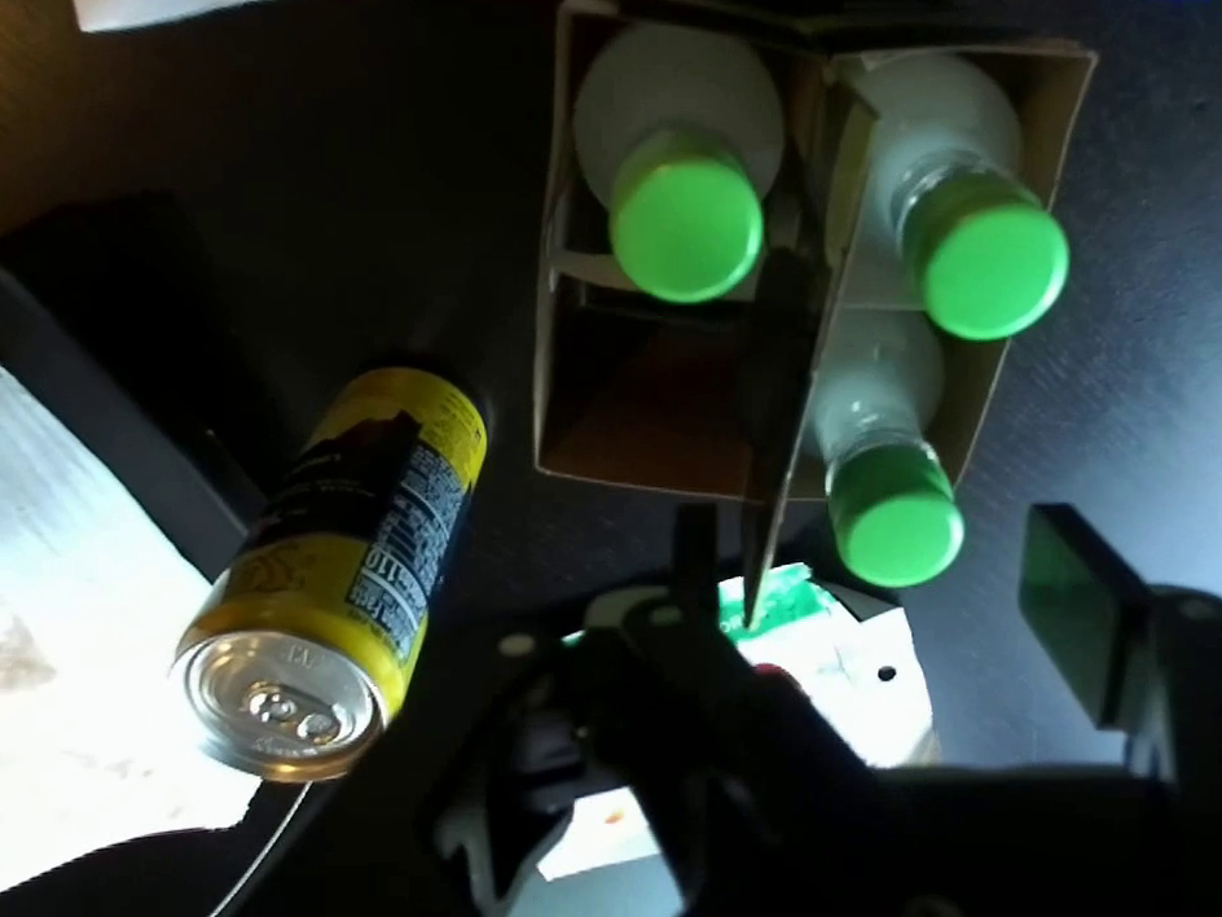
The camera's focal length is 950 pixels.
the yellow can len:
146 mm
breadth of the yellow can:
54 mm
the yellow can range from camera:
234 mm
